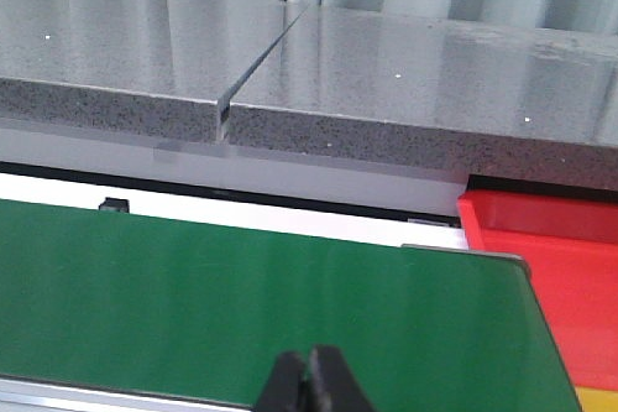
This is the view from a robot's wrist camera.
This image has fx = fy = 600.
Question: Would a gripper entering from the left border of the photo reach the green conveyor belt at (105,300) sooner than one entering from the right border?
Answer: yes

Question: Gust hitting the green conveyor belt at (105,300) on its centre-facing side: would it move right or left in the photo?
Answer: left

